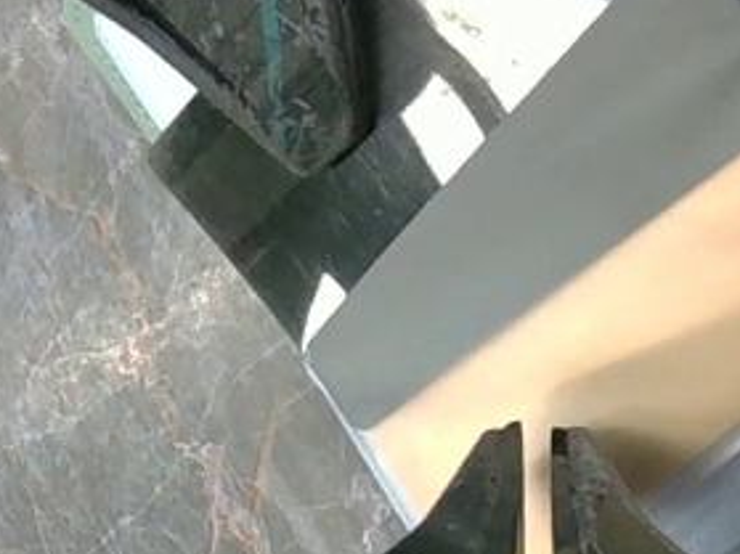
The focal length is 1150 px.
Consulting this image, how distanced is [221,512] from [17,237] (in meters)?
0.074

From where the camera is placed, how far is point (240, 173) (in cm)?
17.3

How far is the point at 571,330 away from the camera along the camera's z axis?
0.485 ft

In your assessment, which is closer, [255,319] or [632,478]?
[632,478]

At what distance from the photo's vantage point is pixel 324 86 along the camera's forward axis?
0.504ft

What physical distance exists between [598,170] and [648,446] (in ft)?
0.117

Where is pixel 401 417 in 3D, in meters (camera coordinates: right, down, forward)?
(0.005, 0.021, 0.168)

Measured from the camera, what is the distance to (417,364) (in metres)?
0.164

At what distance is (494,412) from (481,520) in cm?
5.1

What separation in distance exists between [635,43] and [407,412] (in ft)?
0.203

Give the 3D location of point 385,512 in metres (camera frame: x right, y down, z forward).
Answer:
(0.003, 0.040, 0.195)

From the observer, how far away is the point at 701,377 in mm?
137

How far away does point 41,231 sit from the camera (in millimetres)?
244

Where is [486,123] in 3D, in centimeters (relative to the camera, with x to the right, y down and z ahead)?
(1.6, -2.0, 15.2)

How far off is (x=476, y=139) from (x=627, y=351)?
0.035 meters

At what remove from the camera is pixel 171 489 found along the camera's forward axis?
0.227 meters

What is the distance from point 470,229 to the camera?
0.155 m

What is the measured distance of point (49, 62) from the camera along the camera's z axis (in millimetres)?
238

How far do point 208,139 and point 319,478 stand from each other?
6.5cm
